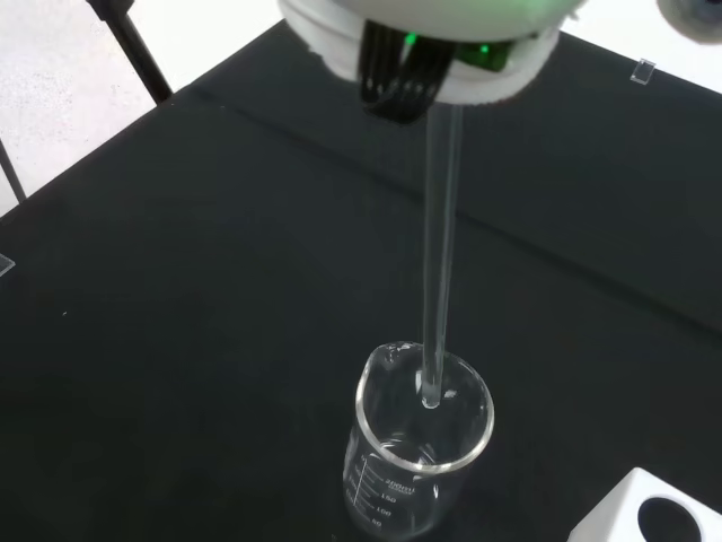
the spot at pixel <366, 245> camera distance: 52.9 centimetres
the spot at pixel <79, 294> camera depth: 46.6 centimetres
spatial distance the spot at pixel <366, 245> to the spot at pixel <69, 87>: 134.1 centimetres
